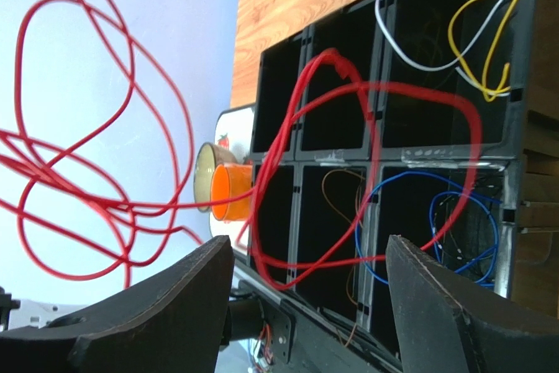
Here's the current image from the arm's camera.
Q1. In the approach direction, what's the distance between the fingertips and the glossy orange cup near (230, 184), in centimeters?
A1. 29.0

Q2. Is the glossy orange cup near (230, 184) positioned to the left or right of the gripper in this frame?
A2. left

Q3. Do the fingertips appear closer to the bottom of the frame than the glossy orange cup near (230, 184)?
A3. yes

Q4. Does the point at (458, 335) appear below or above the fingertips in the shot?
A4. below

